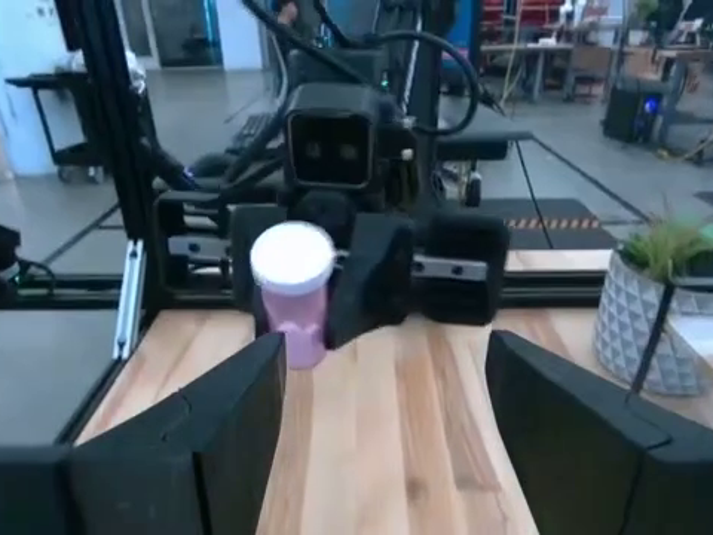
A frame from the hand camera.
Give me the range from the camera to the surface at (587, 241). Answer in metres.
About 2.81m

Out of the surface at (60, 98) and the surface at (343, 216), which one is the farther away?
The surface at (60, 98)

Tell me how far into the scene the surface at (357, 225) sits, measured from the camera. Answer in metres.
About 0.24m

Determine the distance from the surface at (60, 98) to the surface at (260, 354). Answer in metres.
About 4.48m

Say how far the surface at (684, 167) is from the surface at (343, 216). Answer in metres.
About 4.63m

The surface at (260, 354) vs the surface at (684, 167): is the first one nearer the camera?
Yes

Does the surface at (646, 202) fall at a range of less than 1.4m from the camera?
No

